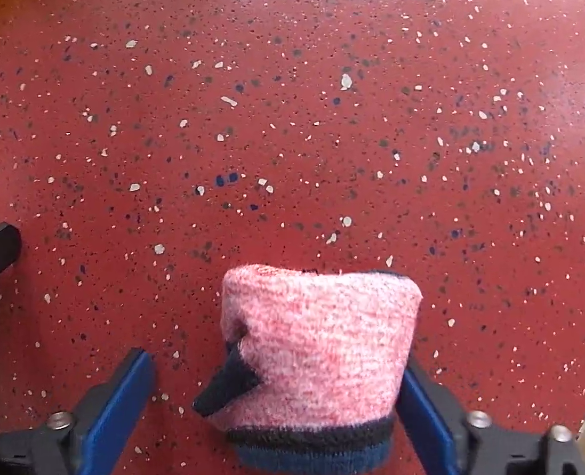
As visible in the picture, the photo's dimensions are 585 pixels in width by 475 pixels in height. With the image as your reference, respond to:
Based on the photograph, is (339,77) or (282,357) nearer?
(282,357)

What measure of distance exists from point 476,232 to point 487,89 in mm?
63

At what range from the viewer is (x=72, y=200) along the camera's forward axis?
0.351 feet

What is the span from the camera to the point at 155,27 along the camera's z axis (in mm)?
104

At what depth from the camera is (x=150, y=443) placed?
114mm

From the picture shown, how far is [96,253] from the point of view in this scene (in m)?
0.11

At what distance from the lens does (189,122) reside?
10.8 centimetres

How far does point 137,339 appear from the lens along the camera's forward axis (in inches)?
4.37

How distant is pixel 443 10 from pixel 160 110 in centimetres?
12.9

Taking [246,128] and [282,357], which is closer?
[282,357]

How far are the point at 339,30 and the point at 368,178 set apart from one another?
0.06m

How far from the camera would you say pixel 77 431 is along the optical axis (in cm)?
5.6

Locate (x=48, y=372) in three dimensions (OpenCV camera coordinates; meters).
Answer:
(-0.112, 0.060, 0.110)

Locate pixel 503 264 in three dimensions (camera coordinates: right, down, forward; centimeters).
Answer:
(8.9, 0.9, 11.7)

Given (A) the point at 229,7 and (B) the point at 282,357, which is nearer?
(B) the point at 282,357

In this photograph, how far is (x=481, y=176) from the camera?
114mm

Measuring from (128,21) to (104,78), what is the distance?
0.03m

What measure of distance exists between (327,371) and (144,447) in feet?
0.34

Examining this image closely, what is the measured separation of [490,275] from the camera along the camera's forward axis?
0.12 meters

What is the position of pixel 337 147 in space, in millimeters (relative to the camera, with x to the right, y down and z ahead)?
(16, -31, 111)

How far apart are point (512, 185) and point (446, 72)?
53 millimetres
